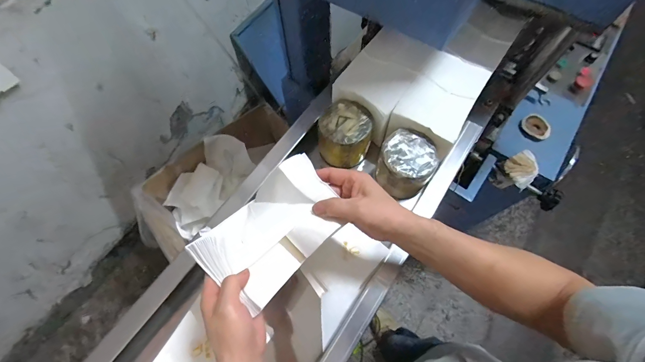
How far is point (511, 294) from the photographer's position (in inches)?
14.19

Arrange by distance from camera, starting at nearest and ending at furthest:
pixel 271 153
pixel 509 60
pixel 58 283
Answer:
1. pixel 271 153
2. pixel 509 60
3. pixel 58 283

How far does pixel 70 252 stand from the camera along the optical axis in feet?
4.241

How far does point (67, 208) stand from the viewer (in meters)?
1.271

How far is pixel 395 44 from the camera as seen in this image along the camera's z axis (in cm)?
54.0

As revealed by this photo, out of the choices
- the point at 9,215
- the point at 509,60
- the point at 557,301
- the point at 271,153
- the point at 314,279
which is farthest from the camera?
the point at 9,215

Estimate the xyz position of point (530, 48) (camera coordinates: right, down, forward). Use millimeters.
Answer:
(441, -282, 620)

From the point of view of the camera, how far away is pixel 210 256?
0.346 meters

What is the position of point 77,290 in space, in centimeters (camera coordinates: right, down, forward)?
(-110.5, 49.5, 131.9)

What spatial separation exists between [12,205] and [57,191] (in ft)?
0.461

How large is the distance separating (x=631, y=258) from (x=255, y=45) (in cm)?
191.2

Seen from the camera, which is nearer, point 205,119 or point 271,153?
point 271,153

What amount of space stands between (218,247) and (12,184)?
1327 millimetres

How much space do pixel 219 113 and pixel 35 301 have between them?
1.116m

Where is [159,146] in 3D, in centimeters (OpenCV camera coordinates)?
(-73.0, -15.6, 130.7)

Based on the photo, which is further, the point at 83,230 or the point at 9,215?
the point at 83,230

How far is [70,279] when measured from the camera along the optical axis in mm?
1296

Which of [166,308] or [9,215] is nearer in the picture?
[166,308]

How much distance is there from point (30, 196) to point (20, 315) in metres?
0.497

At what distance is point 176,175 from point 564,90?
1.129 metres

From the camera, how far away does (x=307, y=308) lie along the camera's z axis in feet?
2.082

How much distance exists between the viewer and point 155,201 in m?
0.815

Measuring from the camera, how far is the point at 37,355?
127.4 centimetres
